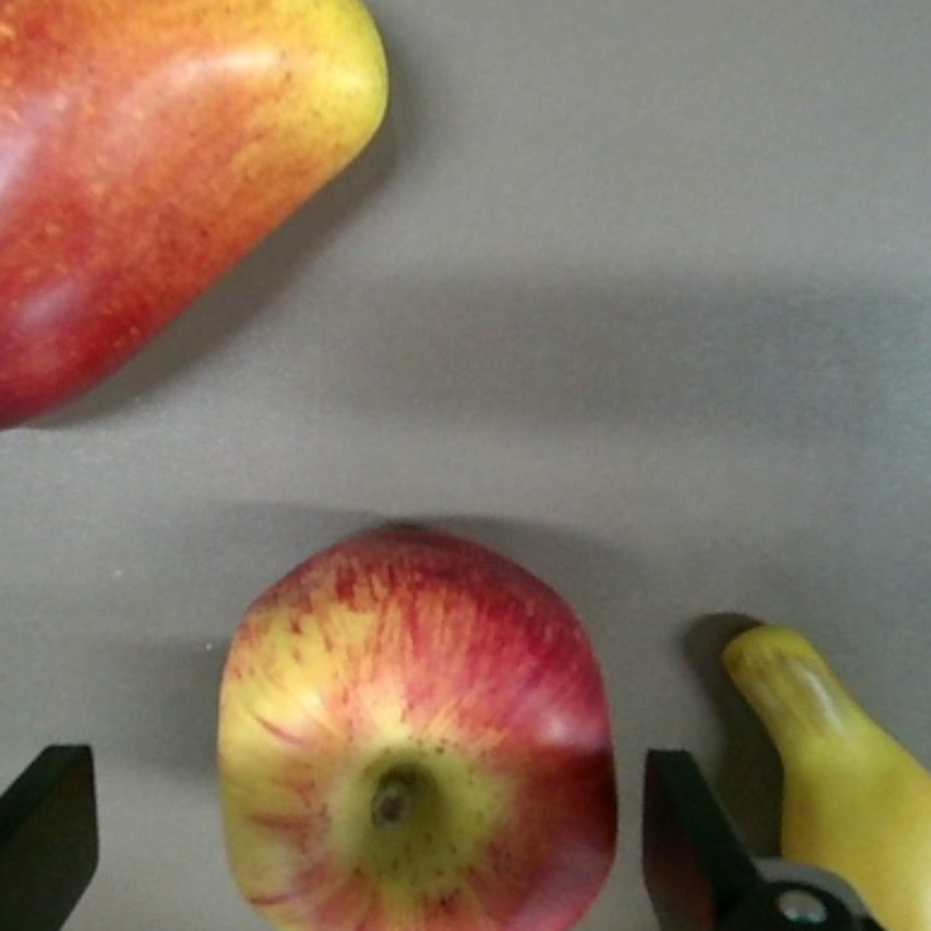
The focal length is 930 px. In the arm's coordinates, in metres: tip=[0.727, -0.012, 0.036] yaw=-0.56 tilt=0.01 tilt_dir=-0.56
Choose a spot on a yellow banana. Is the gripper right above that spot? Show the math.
Yellow banana: pixel (869, 817)
Spot straight below the gripper: (369, 800)
Offset right in the picture ≈ 0.096 m
Offset up in the picture ≈ -0.012 m
Picture right, in the arm's axes = (cos(yaw), sin(yaw)) = (cos(-0.56), sin(-0.56)) = (0.847, -0.531)
Picture up, in the arm's axes = (-sin(yaw), cos(yaw)) = (0.531, 0.847)
Move = offset right · picture right + offset up · picture up = 0.096 · (0.847, -0.531) + (-0.012) · (0.531, 0.847) = (0.075, -0.061) m
Target = tip + move = (0.727, -0.012) + (0.075, -0.061) = (0.802, -0.073) m
Distance to move = √(0.075² + (-0.061)²) = 0.097 m
Lined up (within 0.02 m)? 0.097 ≥ 0.02, so no
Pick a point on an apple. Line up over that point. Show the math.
Apple: pixel (416, 725)
Spot straight below the gripper: (369, 800)
Offset right in the picture ≈ 0.009 m
Offset up in the picture ≈ 0.023 m
Picture right, in the arm's axes = (cos(yaw), sin(yaw)) = (cos(-0.56), sin(-0.56)) = (0.847, -0.531)
Picture up, in the arm's axes = (-sin(yaw), cos(yaw)) = (0.531, 0.847)
Move = offset right · picture right + offset up · picture up = 0.009 · (0.847, -0.531) + 0.023 · (0.531, 0.847) = (0.020, 0.015) m
Target = tip + move = (0.727, -0.012) + (0.020, 0.015) = (0.747, 0.003) m
Distance to move = √(0.020² + 0.015²) = 0.025 m
Lined up before moving (within 0.02 m)? 0.025 ≥ 0.02, so no
